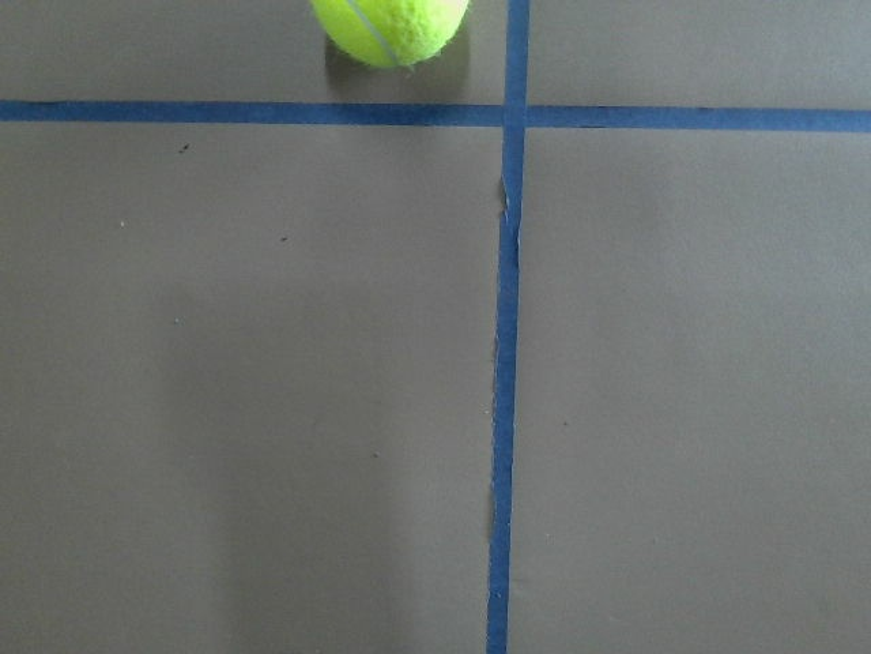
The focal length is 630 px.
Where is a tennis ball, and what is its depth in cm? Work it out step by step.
Pixel: (383, 33)
Edge pixels: (327, 34), (453, 34)
Span in the image = 453 - 327 = 126 px
Actual span ≈ 5.3 cm
Depth = focal length * actual span / span in the image = 630 * 5.3 / 126 = 26.5 cm
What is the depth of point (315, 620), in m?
0.321
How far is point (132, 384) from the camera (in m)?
0.317
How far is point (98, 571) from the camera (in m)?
0.324
